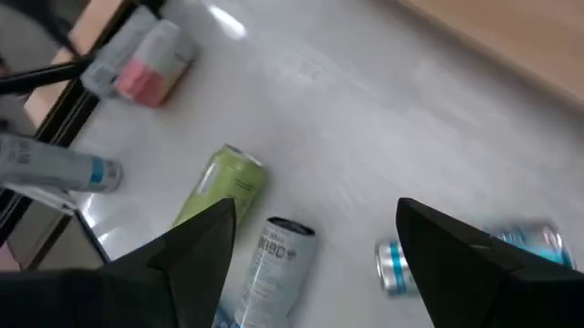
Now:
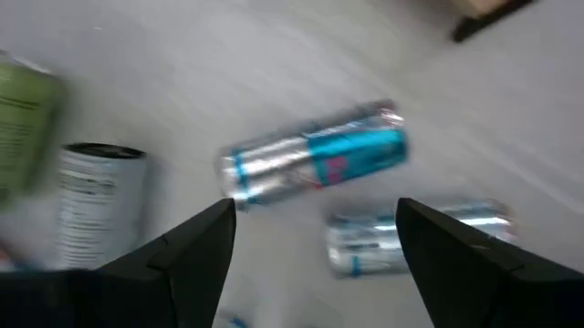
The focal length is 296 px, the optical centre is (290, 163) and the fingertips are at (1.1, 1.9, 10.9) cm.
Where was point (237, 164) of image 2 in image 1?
[395, 255]
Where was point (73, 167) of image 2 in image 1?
[270, 234]
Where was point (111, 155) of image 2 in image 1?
[295, 230]
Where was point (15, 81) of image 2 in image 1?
[244, 170]
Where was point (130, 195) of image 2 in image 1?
[302, 264]
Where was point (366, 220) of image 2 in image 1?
out of view
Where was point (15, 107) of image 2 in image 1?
[241, 188]
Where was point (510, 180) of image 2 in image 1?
out of view
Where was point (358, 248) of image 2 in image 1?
out of view
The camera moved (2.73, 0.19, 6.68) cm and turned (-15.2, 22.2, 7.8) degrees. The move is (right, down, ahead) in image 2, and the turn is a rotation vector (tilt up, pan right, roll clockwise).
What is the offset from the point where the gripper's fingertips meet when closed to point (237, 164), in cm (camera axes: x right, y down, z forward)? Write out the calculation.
Same point in image 1: (395, 255)
Lens distortion: small
Without the rotation = (395, 255) rotated by (15.2, -22.2, -7.8) degrees = (279, 164)
Shift in x = 279 - 237 = 42 px
Pixels from centre = 279 - 290 = -11 px
Depth = (focal length × move right - pixels from centre × move ahead) / shift = (296 × 2.73 - (-11) × 6.68) / 42 = (808.08 - (-73.48)) / 42 = 881.56 / 42 = 21.0 cm
Right of the camera = (x - centre x) × depth / focal length = (237 - 290) × 21.0 / 296 = -3.8 cm
Down from the camera = (y - centre y) × depth / focal length = (164 - 163) × 21.0 / 296 = 0.1 cm
From the fingertips = (right, down, depth) - fingertips = (-3.8, 0.1, 21.0) - (1.1, 1.9, 10.9) = (-4.9, -1.8, 10.1) cm
Between the fingers? no
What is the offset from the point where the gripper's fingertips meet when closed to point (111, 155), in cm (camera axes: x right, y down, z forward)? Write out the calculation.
Same point in image 1: (295, 230)
Lens distortion: small
Without the rotation = (295, 230) rotated by (15.2, -22.2, -7.8) degrees = (180, 158)
Shift in x = 180 - 111 = 69 px
Pixels from centre = 180 - 290 = -110 px
Depth = (focal length × move right - pixels from centre × move ahead) / shift = (296 × 2.73 - (-110) × 6.68) / 69 = (808.08 - (-734.8)) / 69 = 1542.88 / 69 = 22.4 cm
Right of the camera = (x - centre x) × depth / focal length = (111 - 290) × 22.4 / 296 = -13.5 cm
Down from the camera = (y - centre y) × depth / focal length = (155 - 163) × 22.4 / 296 = -0.6 cm
From the fingertips = (right, down, depth) - fingertips = (-13.5, -0.6, 22.4) - (1.1, 1.9, 10.9) = (-14.6, -2.5, 11.5) cm
Between the fingers? no
